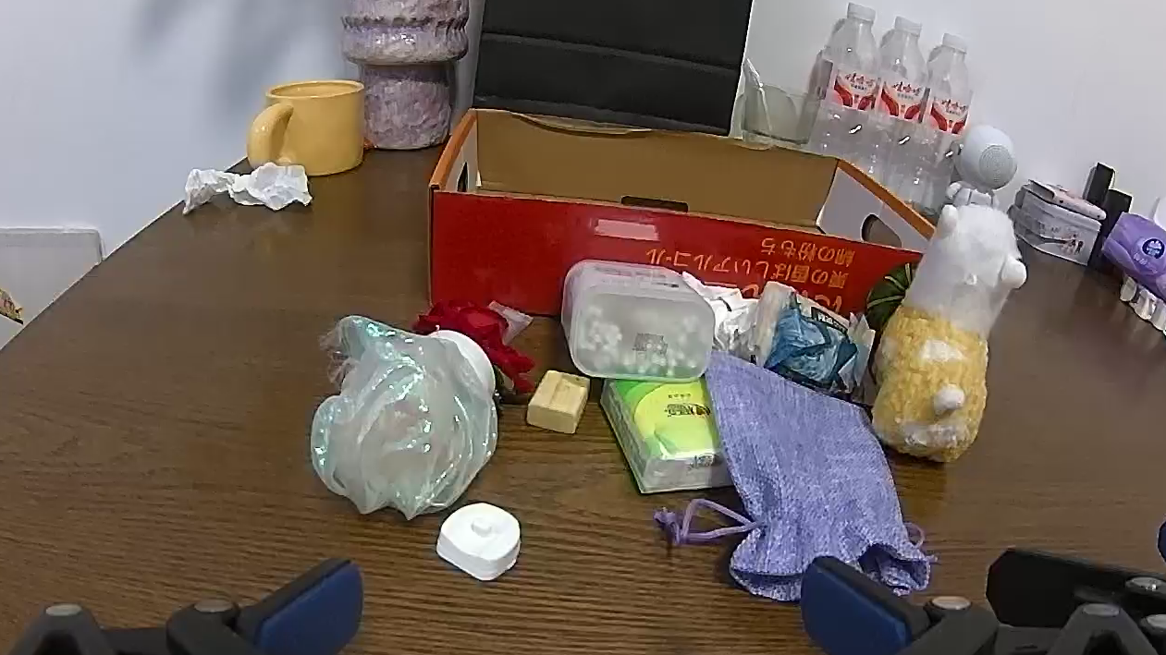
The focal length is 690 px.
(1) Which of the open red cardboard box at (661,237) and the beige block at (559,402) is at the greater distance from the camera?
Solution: The open red cardboard box
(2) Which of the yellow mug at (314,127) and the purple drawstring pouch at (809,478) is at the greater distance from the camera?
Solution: The yellow mug
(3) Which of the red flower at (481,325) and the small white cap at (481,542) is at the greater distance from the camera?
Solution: The red flower
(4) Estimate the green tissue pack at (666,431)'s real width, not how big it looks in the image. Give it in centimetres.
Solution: About 4.2 centimetres
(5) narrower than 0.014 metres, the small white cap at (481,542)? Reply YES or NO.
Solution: NO
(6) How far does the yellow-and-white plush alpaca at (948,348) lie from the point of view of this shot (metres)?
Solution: About 0.307 metres
